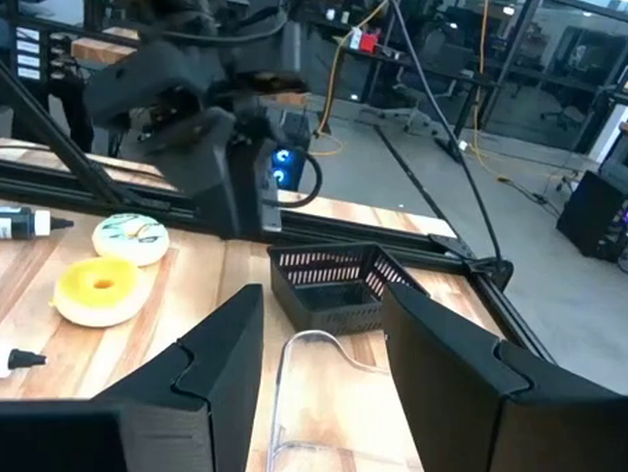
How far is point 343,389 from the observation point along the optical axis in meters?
0.417

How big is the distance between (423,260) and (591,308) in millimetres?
2307

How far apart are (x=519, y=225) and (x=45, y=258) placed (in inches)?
132.30

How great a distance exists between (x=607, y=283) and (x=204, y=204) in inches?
125.05

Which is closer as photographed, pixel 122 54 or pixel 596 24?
pixel 122 54

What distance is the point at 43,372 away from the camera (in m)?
0.347

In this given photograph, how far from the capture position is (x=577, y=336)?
220.9cm

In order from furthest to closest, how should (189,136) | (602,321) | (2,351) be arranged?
(602,321) → (2,351) → (189,136)

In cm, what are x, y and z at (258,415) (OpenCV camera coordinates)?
(-4.6, 14.7, 36.9)

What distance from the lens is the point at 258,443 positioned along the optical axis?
0.346m

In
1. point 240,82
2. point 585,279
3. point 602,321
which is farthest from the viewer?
point 585,279

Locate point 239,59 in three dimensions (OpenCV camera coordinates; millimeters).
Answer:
(-48, -113, 285)

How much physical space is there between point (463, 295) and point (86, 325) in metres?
0.464

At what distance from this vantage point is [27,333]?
0.374m

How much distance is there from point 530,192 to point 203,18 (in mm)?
4270

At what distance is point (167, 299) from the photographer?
0.459 meters

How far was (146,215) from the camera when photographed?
1.846 feet

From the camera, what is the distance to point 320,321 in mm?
453

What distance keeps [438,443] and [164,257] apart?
48.3 cm

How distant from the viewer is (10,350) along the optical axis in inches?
12.83

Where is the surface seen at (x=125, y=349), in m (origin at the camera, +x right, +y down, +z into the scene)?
(-0.166, 0.099, 0.389)

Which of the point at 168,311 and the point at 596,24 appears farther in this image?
the point at 596,24

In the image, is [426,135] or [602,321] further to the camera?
[426,135]
